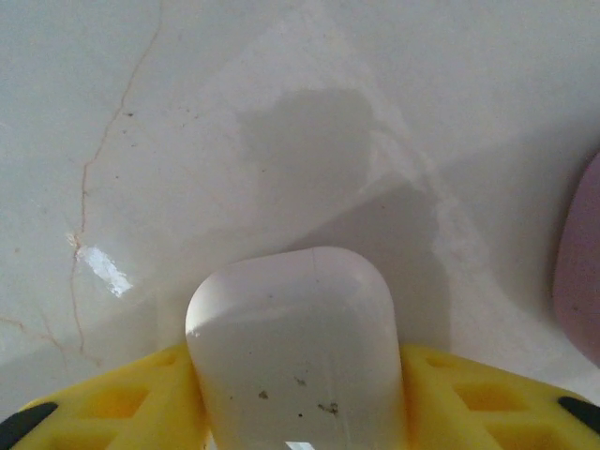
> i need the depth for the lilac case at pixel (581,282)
Approximately 0.076 metres.
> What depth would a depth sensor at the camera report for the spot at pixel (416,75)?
Approximately 0.078 metres.
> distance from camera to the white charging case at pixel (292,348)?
Approximately 0.068 metres.
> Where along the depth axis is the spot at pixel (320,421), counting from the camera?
Approximately 0.072 metres.
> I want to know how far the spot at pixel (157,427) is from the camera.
Approximately 0.058 metres.
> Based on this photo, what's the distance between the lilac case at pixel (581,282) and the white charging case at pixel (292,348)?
Approximately 0.062 metres.
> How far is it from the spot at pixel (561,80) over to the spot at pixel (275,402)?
Approximately 0.090 metres.
